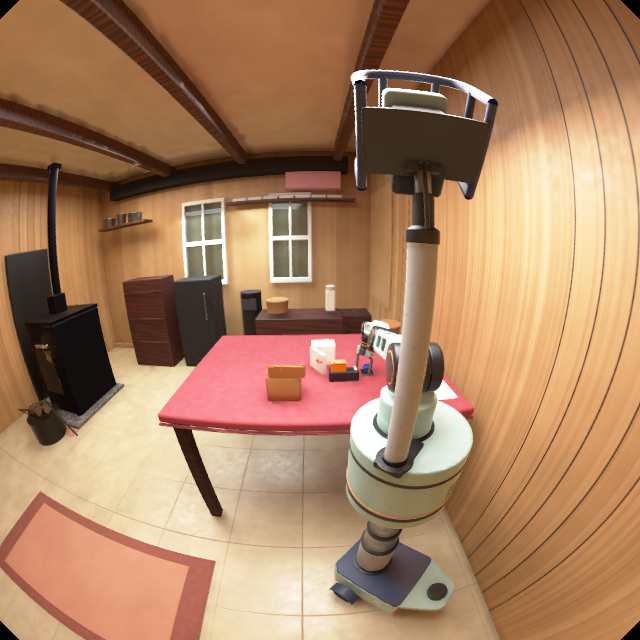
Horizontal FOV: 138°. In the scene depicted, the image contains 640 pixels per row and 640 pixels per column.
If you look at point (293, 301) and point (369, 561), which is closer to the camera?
point (369, 561)

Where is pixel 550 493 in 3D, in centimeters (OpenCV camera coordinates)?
(85.9, 64.6, 56.1)

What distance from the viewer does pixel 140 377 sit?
3.005 meters

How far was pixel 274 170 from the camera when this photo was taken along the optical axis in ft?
10.348

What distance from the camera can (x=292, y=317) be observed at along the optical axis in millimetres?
2842

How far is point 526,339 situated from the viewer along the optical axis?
2.782ft

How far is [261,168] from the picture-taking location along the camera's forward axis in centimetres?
313.6

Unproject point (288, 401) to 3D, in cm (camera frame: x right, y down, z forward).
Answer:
(-14.7, 38.1, 119.1)

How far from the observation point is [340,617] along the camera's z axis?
2.295 ft

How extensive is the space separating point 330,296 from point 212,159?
9.027 feet

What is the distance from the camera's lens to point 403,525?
545mm

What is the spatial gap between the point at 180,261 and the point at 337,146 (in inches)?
110.29

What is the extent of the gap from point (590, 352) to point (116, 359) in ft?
17.048

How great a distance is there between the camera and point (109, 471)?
1441 mm

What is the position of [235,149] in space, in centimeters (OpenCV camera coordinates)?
(-98.8, -199.3, 254.3)

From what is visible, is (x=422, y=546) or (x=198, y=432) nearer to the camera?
(x=422, y=546)

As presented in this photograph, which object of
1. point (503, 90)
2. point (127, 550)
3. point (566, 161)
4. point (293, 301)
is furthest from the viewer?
point (293, 301)

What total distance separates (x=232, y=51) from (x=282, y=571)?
3162 millimetres

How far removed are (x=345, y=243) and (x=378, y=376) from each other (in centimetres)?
266.3

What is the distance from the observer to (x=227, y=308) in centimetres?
388.3

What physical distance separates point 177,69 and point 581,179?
219.5 cm

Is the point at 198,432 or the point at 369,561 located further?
the point at 198,432

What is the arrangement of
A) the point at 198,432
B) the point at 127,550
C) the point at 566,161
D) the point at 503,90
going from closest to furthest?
the point at 566,161, the point at 503,90, the point at 127,550, the point at 198,432
